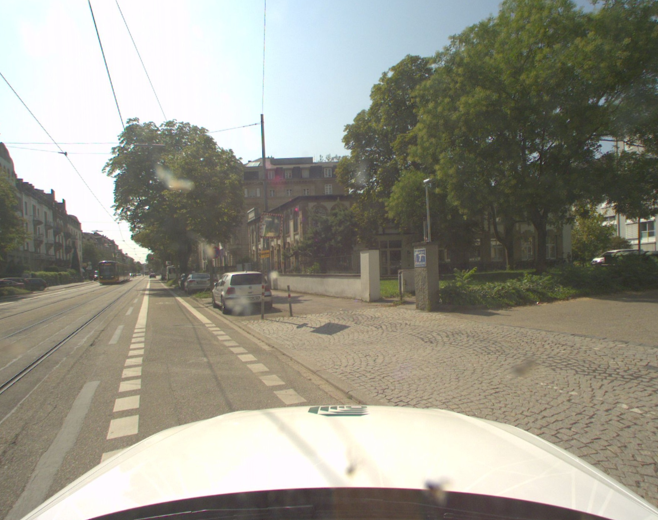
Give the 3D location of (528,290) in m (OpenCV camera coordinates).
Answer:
(6.17, 0.94, 11.00)

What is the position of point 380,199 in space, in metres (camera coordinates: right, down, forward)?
(3.67, -4.14, 25.21)

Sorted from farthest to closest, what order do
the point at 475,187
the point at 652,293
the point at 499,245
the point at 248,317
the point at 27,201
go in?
the point at 27,201 > the point at 499,245 > the point at 475,187 > the point at 652,293 > the point at 248,317

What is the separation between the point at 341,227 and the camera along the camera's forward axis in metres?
26.5

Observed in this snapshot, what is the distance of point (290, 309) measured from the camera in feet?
40.0

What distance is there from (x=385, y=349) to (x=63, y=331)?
28.6 ft

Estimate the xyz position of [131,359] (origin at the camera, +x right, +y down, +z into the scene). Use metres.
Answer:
(-3.36, 1.67, 6.12)

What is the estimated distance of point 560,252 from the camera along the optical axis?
3361 cm

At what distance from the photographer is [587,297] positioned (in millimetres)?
11453

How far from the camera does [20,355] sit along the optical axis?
6490mm

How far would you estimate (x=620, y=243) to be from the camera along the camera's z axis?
5008 cm

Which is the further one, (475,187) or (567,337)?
(475,187)

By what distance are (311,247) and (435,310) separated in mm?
17809

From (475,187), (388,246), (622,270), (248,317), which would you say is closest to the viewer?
(248,317)

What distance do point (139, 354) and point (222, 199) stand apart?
1352cm

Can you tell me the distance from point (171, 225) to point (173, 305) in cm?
2160

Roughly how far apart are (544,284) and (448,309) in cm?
407

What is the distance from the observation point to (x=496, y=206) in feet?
48.6

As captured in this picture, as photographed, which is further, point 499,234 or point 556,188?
point 499,234

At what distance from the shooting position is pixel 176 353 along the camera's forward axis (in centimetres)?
658

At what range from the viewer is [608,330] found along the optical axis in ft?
21.5

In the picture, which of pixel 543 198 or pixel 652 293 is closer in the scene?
pixel 652 293

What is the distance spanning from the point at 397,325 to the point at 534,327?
9.29 feet
